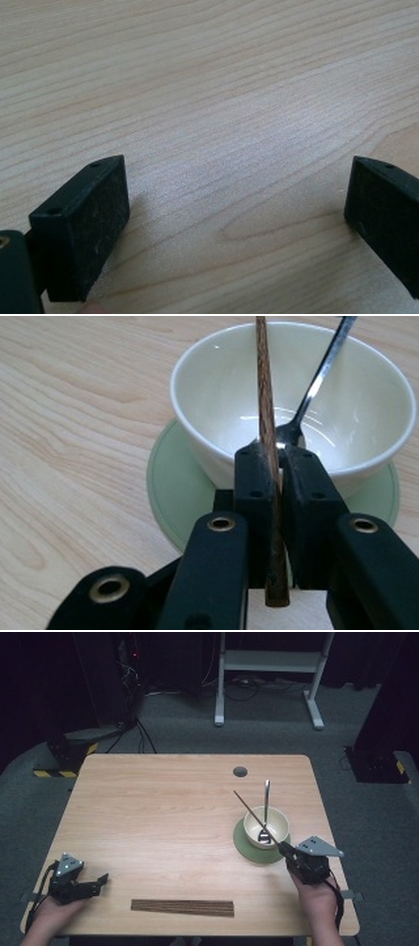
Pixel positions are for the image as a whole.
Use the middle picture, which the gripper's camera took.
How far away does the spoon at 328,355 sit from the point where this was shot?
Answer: about 18.7 centimeters
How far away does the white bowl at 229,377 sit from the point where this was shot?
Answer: about 20.6 centimeters
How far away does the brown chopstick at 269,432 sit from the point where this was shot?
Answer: about 10.9 centimeters
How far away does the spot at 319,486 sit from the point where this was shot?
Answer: about 8.1 centimeters
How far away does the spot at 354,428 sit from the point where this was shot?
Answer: about 19.6 centimeters
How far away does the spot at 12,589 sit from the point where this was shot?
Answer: about 17.7 centimeters
